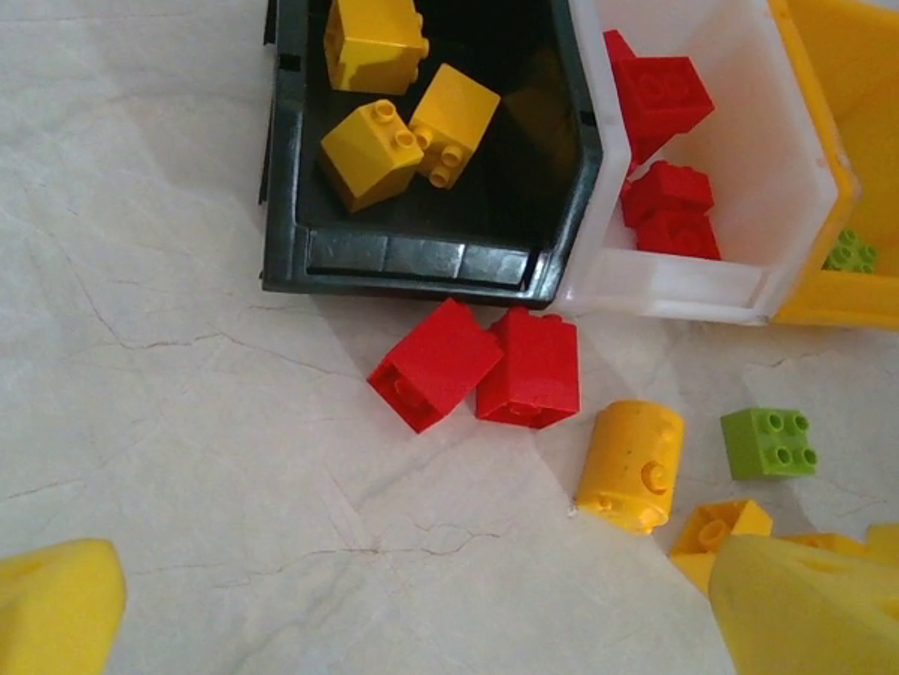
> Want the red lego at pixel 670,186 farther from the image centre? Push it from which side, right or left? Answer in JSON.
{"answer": "left"}
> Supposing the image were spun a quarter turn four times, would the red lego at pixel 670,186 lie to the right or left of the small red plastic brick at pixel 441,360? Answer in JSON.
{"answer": "right"}
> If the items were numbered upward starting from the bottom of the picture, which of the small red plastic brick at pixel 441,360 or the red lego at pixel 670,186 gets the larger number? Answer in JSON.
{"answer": "the red lego"}
